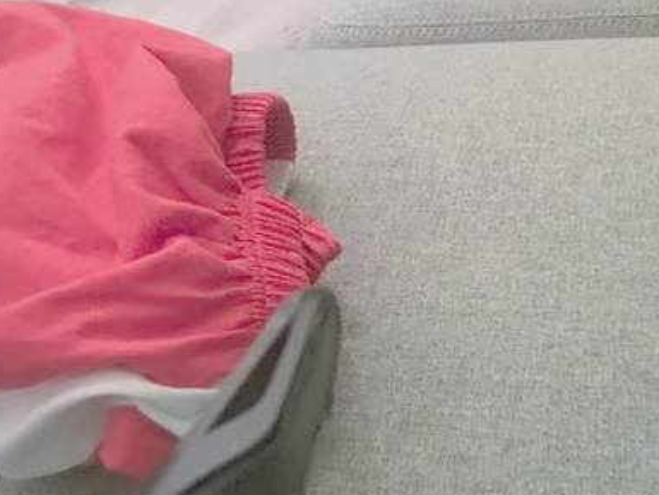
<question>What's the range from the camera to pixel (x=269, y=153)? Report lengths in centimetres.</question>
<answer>30.9 cm.</answer>
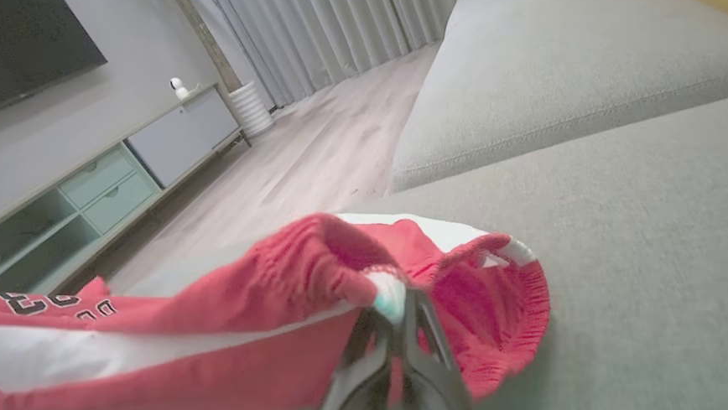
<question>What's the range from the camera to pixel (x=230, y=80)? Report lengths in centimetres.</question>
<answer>344.8 cm.</answer>
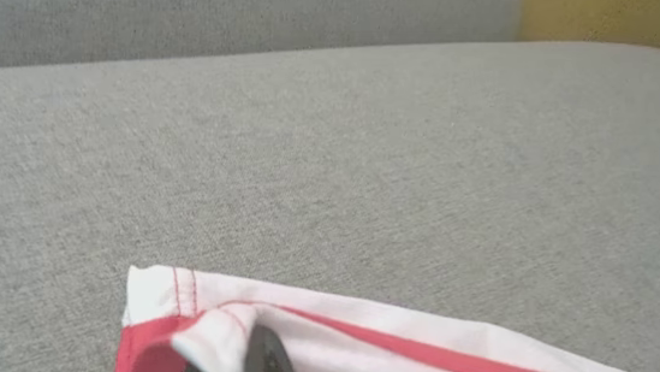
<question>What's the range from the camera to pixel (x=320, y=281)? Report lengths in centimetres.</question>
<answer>18.7 cm.</answer>
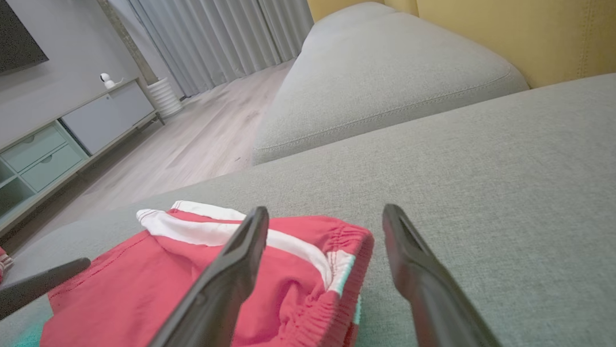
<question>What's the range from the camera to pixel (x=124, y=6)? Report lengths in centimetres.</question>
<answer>320.4 cm.</answer>
